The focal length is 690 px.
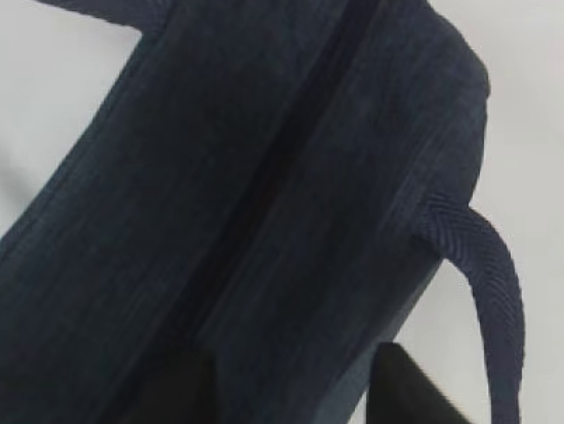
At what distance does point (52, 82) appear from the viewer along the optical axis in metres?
0.350

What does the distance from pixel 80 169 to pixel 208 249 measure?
2.5 centimetres

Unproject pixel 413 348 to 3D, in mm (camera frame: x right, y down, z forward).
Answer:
(67, 69, 351)

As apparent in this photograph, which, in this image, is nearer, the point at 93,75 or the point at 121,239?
the point at 121,239

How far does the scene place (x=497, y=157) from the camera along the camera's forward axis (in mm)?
368

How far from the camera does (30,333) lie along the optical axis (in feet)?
0.366

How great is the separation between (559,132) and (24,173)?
10.97 inches

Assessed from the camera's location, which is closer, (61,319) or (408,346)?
(61,319)

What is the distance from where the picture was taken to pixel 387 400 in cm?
9.7

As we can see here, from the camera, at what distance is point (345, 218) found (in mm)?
122

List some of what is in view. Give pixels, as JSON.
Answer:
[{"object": "handle strap", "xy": [490, 305]}]

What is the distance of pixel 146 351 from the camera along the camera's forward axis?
0.115 meters

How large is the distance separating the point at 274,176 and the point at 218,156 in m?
0.010

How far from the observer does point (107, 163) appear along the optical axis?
115mm

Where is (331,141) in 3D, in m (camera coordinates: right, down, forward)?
(0.009, -0.012, 0.121)

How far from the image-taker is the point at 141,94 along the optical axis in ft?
0.382
